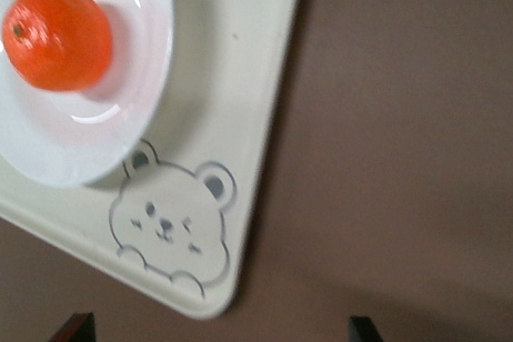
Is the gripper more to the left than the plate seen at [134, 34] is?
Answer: No.
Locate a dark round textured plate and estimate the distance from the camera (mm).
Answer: No dark round textured plate visible.
